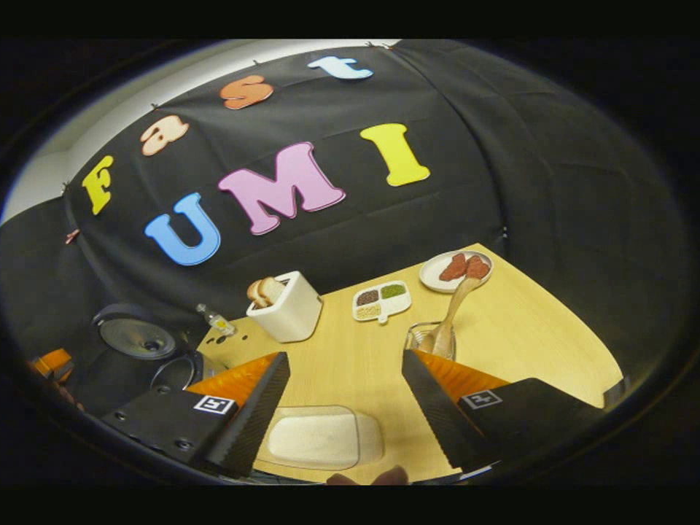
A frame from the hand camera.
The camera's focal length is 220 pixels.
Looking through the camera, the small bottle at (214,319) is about 706 mm away.
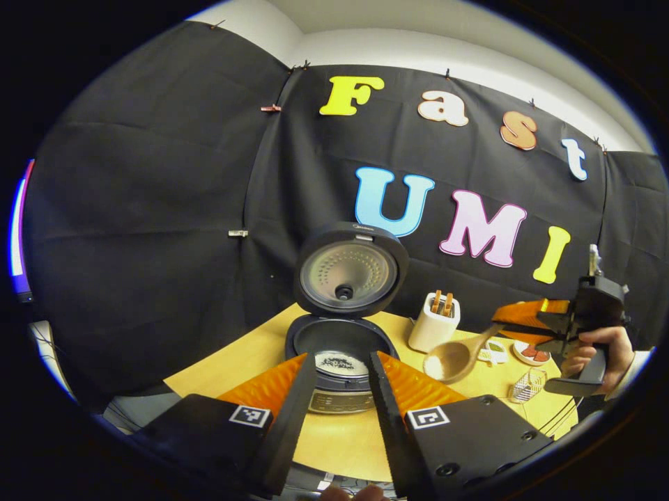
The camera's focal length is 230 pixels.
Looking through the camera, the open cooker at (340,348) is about 495 mm away.
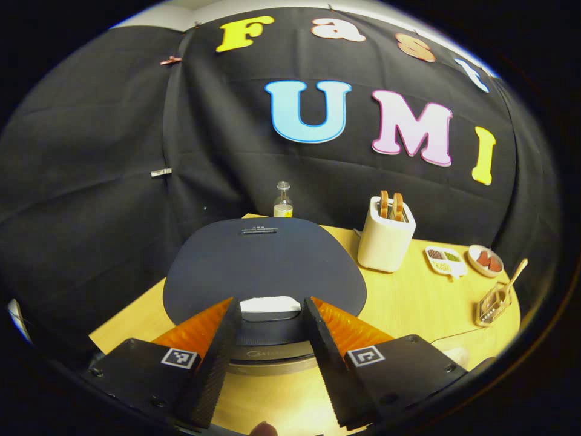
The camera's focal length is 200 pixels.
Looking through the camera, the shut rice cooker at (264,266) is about 202 mm away.
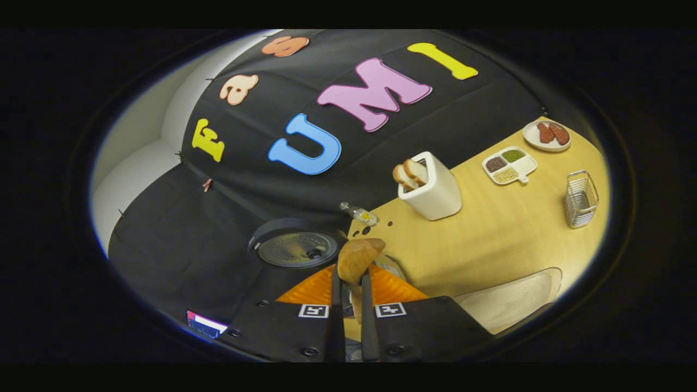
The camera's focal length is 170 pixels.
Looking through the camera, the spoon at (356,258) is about 121 mm away.
